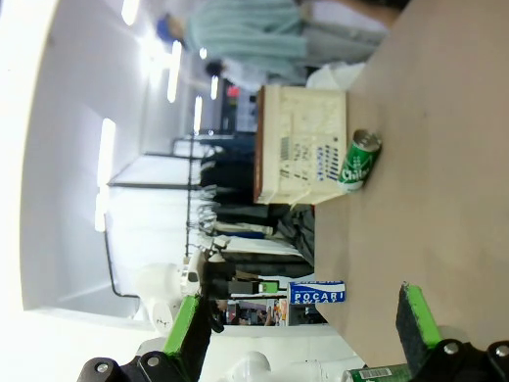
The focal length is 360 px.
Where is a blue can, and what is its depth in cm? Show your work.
Pixel: (301, 292)
Edges: (288, 293), (344, 291)
Apparent size = sqrt((344 - 288)^2 + (293 - 291)^2) = 56 px
Real size: about 13.2 cm
Distance = focal length * real size / apparent size = 360 * 13.2 / 56 = 84.9 cm
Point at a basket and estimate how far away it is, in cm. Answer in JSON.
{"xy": [303, 124], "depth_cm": 81.1}
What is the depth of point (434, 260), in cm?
42.1
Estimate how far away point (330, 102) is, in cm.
82.3
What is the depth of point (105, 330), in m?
1.678
